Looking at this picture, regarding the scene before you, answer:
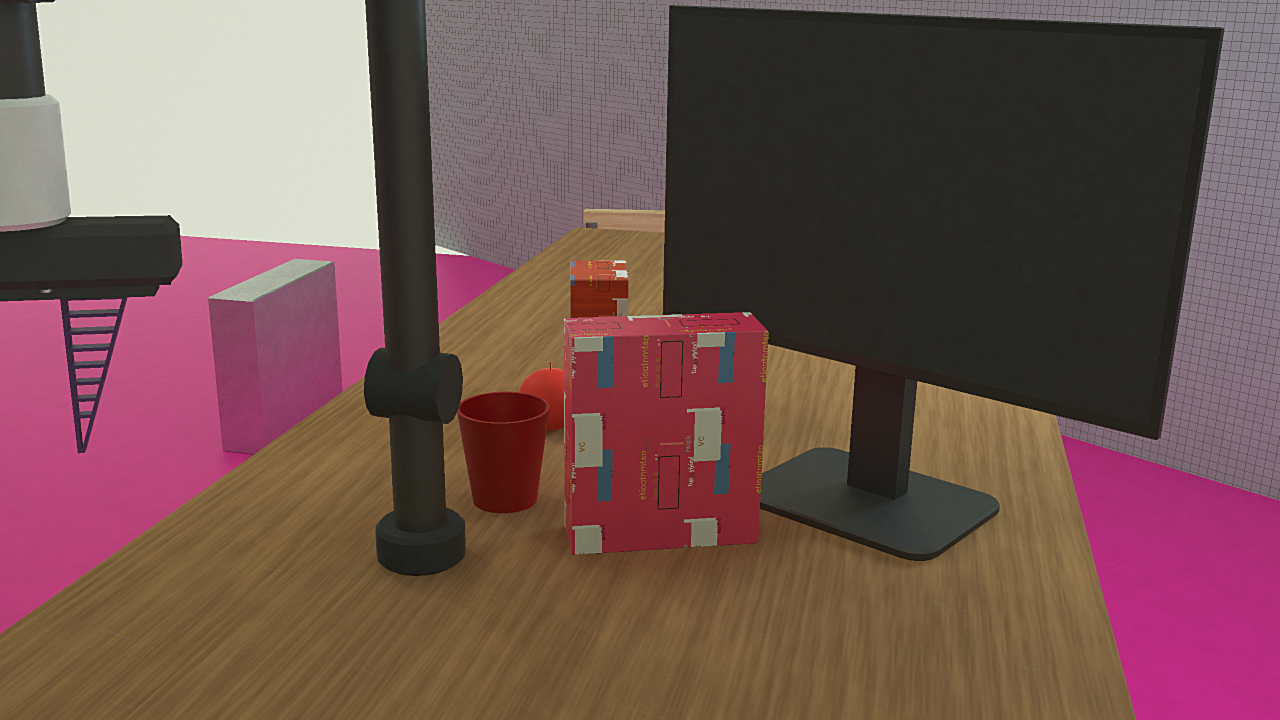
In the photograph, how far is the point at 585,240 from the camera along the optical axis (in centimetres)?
236.6

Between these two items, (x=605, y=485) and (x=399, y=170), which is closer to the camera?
(x=399, y=170)

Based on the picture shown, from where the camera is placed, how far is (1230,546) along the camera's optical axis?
10.356 ft

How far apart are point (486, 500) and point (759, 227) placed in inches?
15.04

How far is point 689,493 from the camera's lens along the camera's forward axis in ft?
3.617

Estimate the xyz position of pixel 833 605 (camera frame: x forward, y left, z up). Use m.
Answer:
(1.022, -0.162, -0.205)

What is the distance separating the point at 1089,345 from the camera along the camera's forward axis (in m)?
1.028

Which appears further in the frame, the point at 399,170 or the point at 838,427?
the point at 838,427

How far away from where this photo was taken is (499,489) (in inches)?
46.14

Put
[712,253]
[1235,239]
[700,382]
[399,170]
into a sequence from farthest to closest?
[1235,239]
[712,253]
[700,382]
[399,170]

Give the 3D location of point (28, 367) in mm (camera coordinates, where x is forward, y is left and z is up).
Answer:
(4385, 2194, -27)

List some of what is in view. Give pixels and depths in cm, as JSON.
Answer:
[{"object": "box", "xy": [663, 431], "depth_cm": 108.0}]

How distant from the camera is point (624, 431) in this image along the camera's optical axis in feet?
3.521

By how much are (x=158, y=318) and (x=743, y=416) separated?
443.6 centimetres

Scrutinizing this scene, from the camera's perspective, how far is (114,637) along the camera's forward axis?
0.957 m

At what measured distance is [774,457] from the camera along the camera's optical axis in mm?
1330

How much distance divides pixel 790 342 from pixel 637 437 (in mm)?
235

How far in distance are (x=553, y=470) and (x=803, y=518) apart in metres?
0.277
